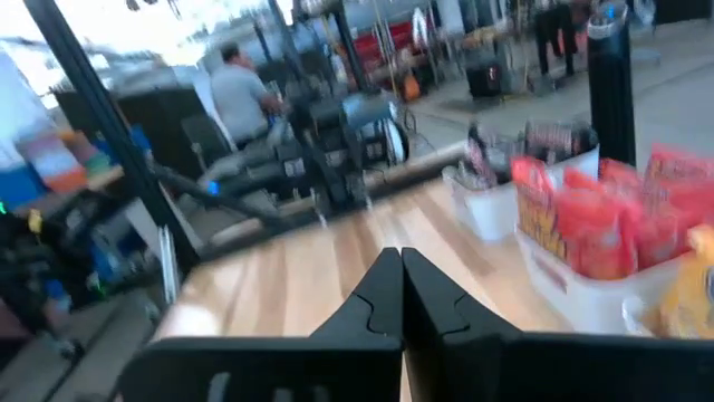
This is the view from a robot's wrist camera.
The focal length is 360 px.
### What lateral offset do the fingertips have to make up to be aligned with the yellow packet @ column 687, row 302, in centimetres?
19.5 centimetres right

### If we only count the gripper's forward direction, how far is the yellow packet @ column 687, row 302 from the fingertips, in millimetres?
93 millimetres

